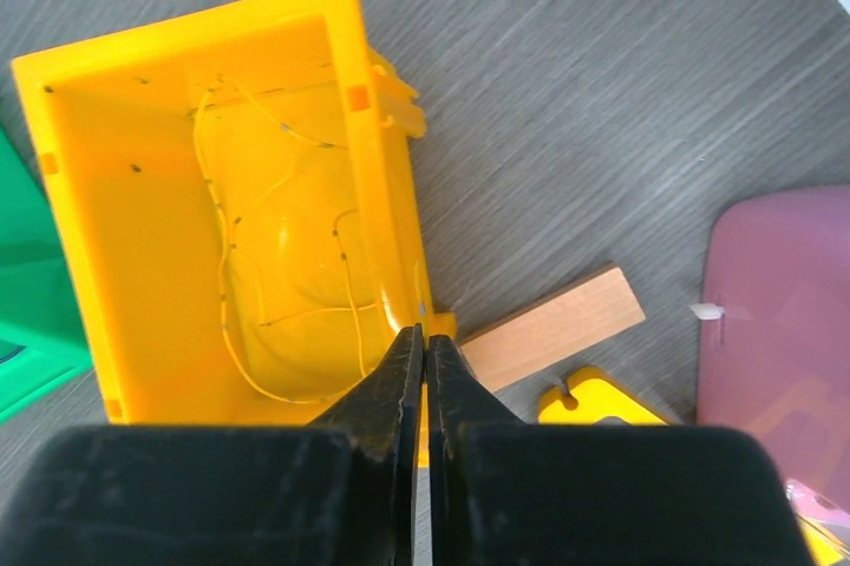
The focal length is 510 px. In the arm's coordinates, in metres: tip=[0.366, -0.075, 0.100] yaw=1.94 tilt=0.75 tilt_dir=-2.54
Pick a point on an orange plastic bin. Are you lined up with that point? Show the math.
Orange plastic bin: at (224, 118)
Where the gripper would land if it went straight down: (467, 293)
Error right in the image ≈ -0.112 m
Error up in the image ≈ 0.078 m
Image right, in the arm's axes = (cos(yaw), sin(yaw)) = (cos(1.94), sin(1.94)) = (-0.361, 0.933)
Image up, in the arm's axes = (-sin(yaw), cos(yaw)) = (-0.933, -0.361)
Move = error right * image right + error up * image up = -0.112 * (-0.361, 0.933) + 0.078 * (-0.933, -0.361) = (-0.032, -0.133) m
New position = tip + move = (0.366, -0.075) + (-0.032, -0.133) = (0.334, -0.208) m
Length of the move = sqrt((-0.032)^2 + (-0.133)^2) = 0.137 m
Lined up (within 0.02 m)? 0.137 >= 0.02, so no
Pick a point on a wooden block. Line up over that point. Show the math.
Wooden block: at (573, 318)
Where the gripper would land if it went straight down: (467, 293)
Error right in the image ≈ 0.047 m
Error up in the image ≈ -0.007 m
Image right, in the arm's axes = (cos(yaw), sin(yaw)) = (cos(1.94), sin(1.94)) = (-0.361, 0.933)
Image up, in the arm's axes = (-sin(yaw), cos(yaw)) = (-0.933, -0.361)
Move = error right * image right + error up * image up = 0.047 * (-0.361, 0.933) + (-0.007) * (-0.933, -0.361) = (-0.010, 0.046) m
New position = tip + move = (0.366, -0.075) + (-0.010, 0.046) = (0.356, -0.029) m
Length of the move = sqrt((-0.010)^2 + 0.046^2) = 0.047 m
Lined up before moving (within 0.02 m)? 0.047 >= 0.02, so no
